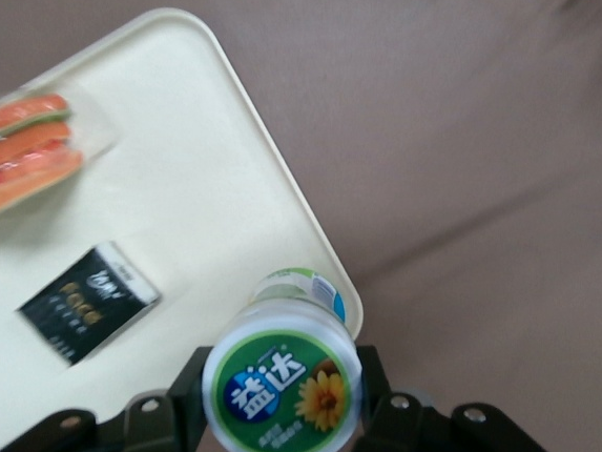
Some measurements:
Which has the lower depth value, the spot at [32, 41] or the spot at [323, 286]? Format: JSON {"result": "spot at [323, 286]"}
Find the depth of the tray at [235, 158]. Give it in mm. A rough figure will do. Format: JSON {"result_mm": 285}
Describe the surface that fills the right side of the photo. It is a plain grayish-brown surface that looks like cloth, with a few soft creases.
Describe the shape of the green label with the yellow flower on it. The label is round.
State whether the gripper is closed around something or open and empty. Closed around something
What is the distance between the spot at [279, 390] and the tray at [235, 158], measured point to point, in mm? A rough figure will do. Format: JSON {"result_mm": 186}
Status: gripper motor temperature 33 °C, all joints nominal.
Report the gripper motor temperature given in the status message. The gripper motor temperature is 33 °C.
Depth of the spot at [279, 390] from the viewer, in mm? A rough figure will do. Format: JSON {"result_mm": 134}
